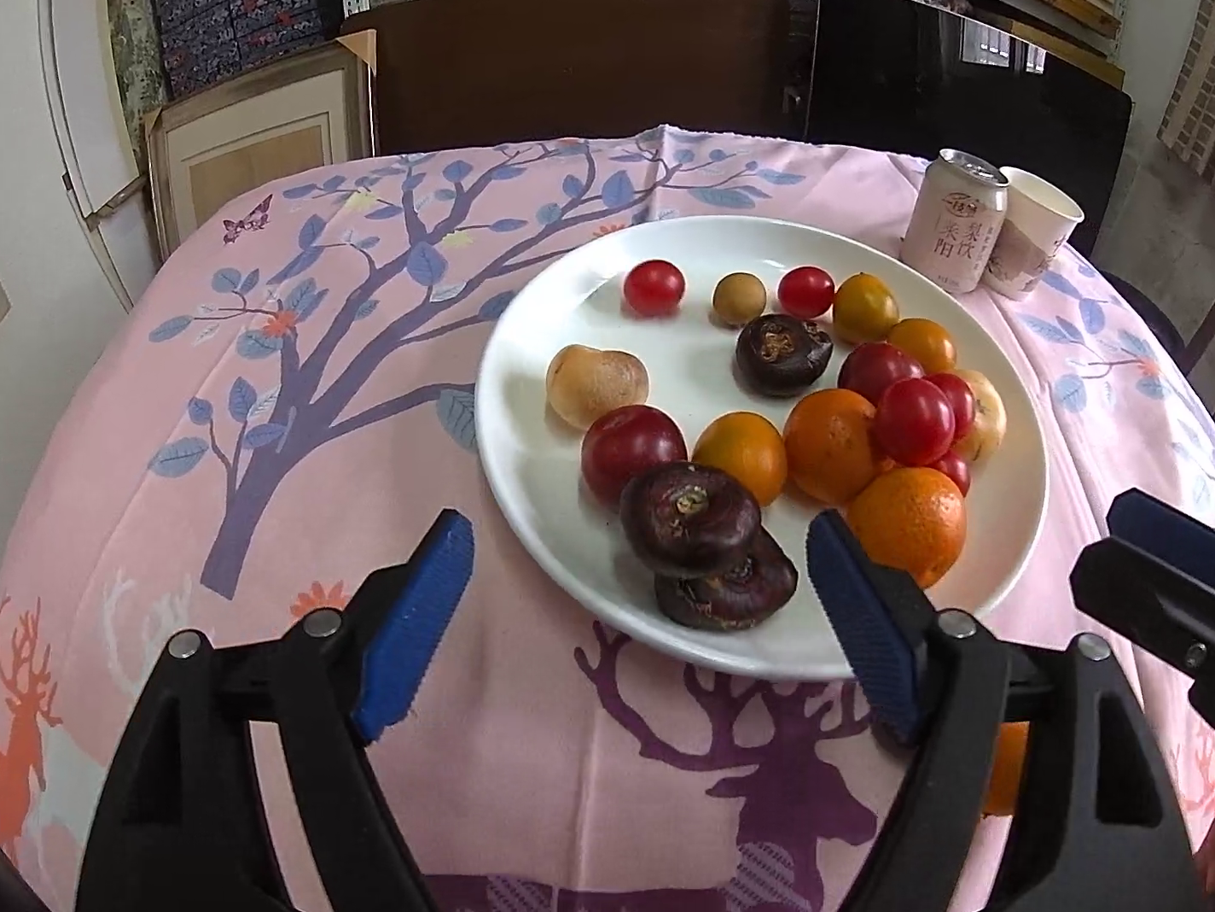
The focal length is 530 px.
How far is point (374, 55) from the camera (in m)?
0.783
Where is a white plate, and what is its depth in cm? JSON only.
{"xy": [529, 451], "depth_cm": 20.2}
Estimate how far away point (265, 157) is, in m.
0.822
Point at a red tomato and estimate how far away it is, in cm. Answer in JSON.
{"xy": [913, 423], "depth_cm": 15.8}
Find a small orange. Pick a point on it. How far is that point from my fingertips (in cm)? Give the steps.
Where the fingertips would meet: at (637, 520), depth ≈ 13.1 cm
Small orange: at (742, 442), depth ≈ 17.9 cm
Ahead = object depth - fingertip depth = 17.9 - 13.1 = 4.8 cm
Right of the fingertips ≈ 3.6 cm
Down from the fingertips ≈ -1.4 cm
Straight-line distance = √(ahead² + right² + down²) = √(4.8² + 3.6² + (-1.4)²) = 6.2 cm
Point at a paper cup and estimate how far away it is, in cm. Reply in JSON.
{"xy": [1041, 215], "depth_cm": 26.6}
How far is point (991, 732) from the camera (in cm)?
4.6
